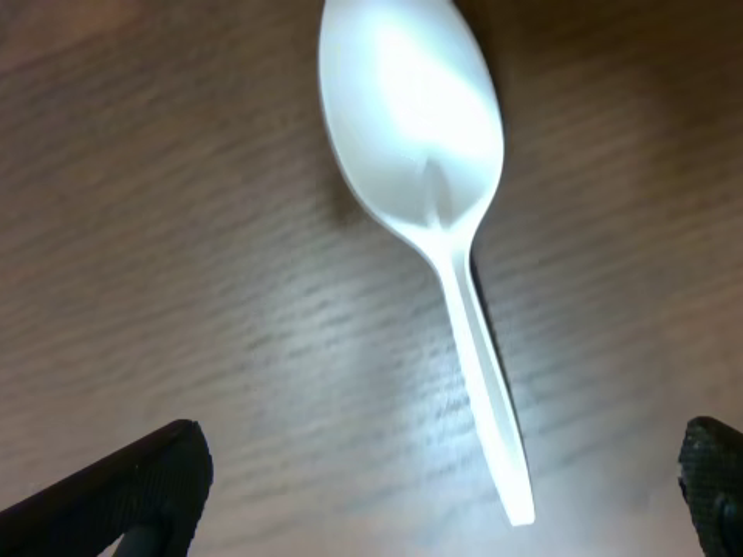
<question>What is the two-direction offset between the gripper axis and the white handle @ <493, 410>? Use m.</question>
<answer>Right: 0.017 m / down: 0.029 m</answer>
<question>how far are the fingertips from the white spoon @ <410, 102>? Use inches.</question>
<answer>3.0 in</answer>
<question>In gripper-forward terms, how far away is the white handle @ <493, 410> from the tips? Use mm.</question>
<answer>49 mm</answer>
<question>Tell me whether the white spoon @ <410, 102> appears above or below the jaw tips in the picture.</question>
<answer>Above</answer>
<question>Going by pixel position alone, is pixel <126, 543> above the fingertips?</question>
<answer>No</answer>
